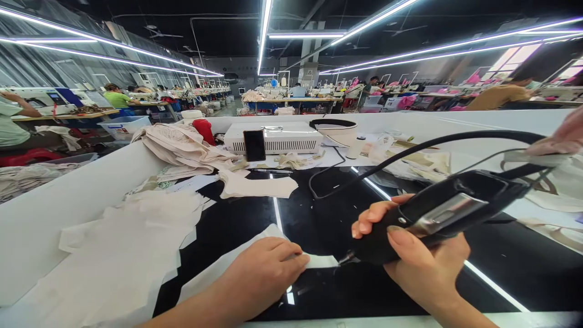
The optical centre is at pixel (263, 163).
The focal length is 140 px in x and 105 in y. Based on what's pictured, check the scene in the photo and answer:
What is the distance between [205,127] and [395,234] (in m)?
0.673

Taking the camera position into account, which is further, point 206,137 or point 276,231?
point 206,137

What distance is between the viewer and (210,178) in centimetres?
44.2

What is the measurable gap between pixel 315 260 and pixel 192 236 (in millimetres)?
232

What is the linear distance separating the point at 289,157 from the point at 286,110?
96.71 inches

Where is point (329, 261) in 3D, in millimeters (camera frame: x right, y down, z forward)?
(110, 216, 235)

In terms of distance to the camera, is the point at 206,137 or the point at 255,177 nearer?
the point at 255,177

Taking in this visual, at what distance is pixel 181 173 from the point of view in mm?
484

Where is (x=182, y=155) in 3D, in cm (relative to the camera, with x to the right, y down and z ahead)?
(-27.7, -4.0, 48.4)

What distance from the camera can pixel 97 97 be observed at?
71.82 inches

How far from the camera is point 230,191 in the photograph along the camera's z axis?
1.219ft

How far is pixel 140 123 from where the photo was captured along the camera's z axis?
192.1cm

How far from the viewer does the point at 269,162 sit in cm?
55.1

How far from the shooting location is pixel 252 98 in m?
2.741

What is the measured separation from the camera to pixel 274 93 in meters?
2.819

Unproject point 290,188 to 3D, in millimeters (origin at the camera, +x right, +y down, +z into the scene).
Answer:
(77, 92, 401)

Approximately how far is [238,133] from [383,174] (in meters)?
0.575

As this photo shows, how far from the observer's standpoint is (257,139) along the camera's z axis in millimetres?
543

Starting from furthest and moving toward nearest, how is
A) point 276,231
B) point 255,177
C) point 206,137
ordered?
point 206,137, point 255,177, point 276,231

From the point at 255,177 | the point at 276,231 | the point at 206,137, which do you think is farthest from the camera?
the point at 206,137

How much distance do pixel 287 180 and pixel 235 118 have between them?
0.566m

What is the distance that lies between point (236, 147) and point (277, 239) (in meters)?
0.442
